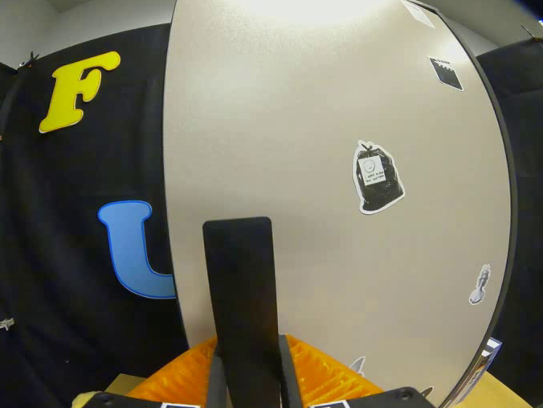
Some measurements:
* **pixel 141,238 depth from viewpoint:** 0.582m.
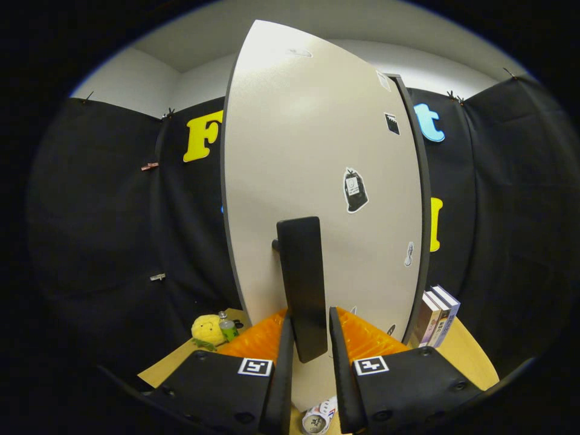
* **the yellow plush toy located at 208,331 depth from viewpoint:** 0.562m.
